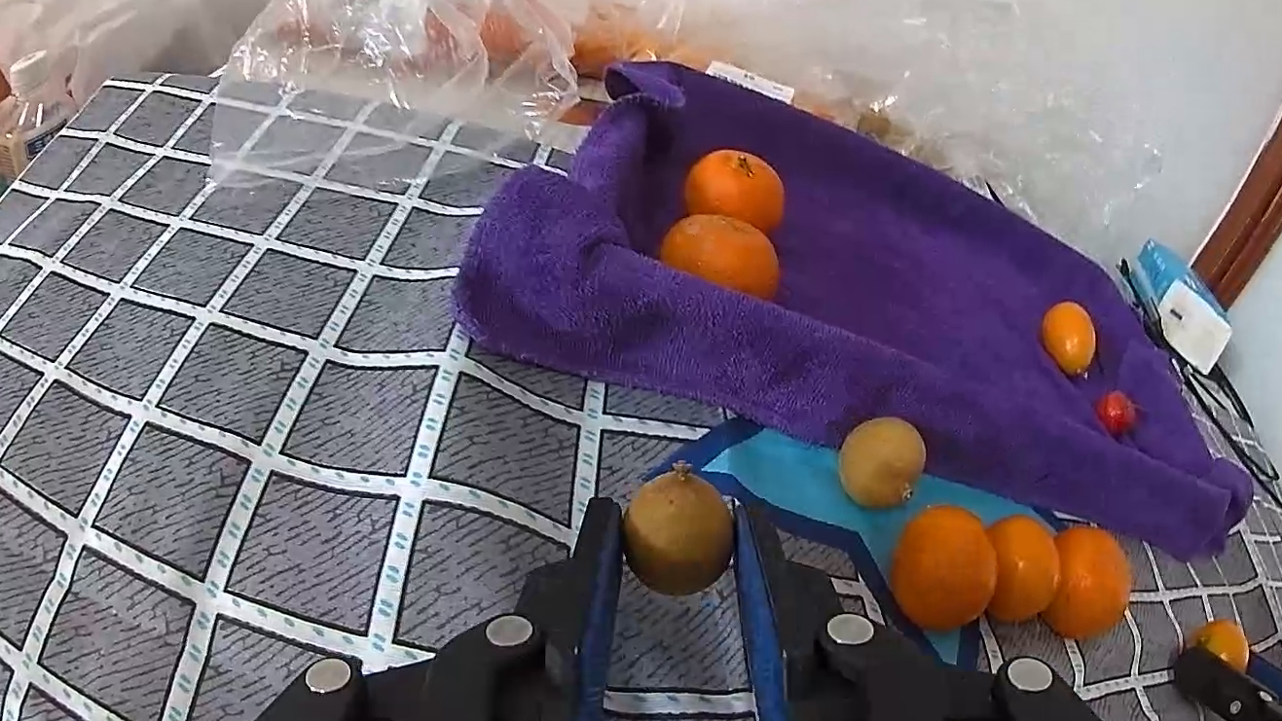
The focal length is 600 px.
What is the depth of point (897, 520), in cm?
17.5
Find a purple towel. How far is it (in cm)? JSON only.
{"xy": [880, 293], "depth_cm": 25.9}
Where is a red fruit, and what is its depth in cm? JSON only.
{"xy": [1117, 409], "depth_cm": 24.5}
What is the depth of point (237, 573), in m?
0.100
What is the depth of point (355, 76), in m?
0.226
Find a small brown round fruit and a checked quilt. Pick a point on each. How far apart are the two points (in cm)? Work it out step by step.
Small brown round fruit: at (677, 538), depth ≈ 10.6 cm
Checked quilt: at (198, 370), depth ≈ 12.8 cm
Gap across the image ≈ 13.6 cm
Depth gap = 12.8 − 10.6 = 2.2 cm
Total distance = √(gap across the image² + depth gap²) = √(13.6² + 2.2²) = 13.8 cm
